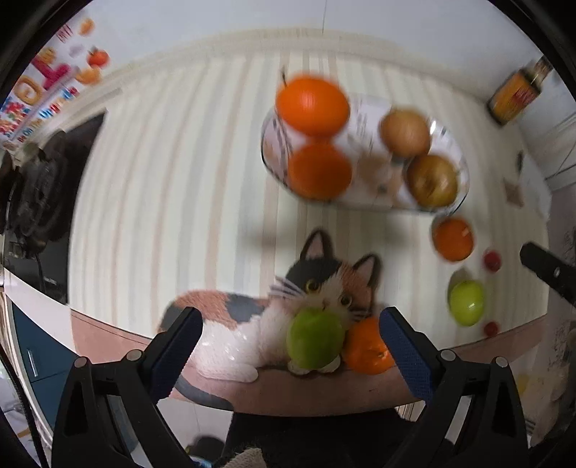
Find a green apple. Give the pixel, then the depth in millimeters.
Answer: (314, 339), 182 millimetres
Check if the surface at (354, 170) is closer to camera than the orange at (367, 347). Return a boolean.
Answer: false
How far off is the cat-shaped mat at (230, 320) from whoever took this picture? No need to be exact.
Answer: 234 millimetres
